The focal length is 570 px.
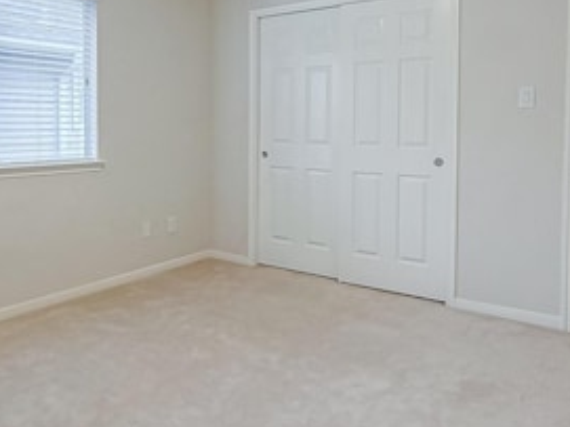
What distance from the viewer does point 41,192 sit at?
11.3ft

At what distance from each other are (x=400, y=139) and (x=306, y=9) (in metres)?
1.23

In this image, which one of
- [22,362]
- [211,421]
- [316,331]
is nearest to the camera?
[211,421]

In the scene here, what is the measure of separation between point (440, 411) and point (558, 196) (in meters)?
1.62

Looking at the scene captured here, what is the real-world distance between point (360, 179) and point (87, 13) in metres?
2.26

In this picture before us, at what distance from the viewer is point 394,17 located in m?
3.88

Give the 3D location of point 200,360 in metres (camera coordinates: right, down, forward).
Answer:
(-0.44, 0.71, 2.88)

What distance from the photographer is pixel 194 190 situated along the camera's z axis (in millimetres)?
4703

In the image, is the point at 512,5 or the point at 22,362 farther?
the point at 512,5

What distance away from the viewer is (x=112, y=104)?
385cm

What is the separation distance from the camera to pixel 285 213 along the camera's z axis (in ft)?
15.1

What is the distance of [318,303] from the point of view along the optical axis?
3.85 metres

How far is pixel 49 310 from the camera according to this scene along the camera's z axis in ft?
11.5

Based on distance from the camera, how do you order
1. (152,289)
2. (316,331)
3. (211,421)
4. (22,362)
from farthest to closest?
(152,289)
(316,331)
(22,362)
(211,421)

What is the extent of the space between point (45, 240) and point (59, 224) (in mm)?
148

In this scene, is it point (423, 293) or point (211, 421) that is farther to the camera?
point (423, 293)

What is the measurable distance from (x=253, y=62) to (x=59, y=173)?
182cm

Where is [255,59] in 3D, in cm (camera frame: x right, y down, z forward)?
(-26, -126, 450)

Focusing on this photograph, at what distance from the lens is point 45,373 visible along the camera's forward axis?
8.71ft

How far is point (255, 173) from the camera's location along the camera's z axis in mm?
4661

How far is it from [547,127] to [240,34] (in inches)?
92.7

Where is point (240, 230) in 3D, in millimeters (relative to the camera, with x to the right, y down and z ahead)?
(-400, 119, 4798)

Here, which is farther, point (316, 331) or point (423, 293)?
point (423, 293)
